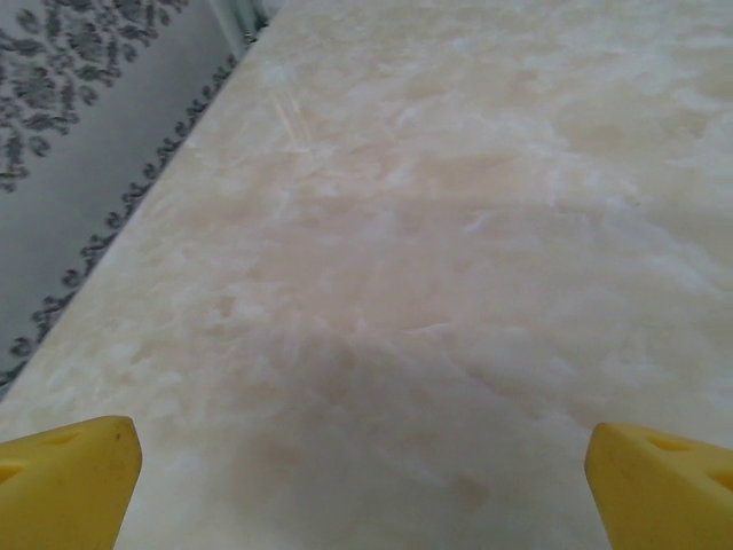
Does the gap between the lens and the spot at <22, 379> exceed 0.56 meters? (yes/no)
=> no
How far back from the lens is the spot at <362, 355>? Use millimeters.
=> It's roughly 198 millimeters from the lens.
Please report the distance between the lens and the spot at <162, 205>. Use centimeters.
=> I'd estimate 30.3 centimeters.
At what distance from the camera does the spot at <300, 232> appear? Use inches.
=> It's roughly 10.0 inches from the lens.
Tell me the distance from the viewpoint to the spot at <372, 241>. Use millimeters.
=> The spot at <372, 241> sits about 235 millimeters away.
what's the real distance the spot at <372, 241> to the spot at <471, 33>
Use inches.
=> approx 7.9 inches
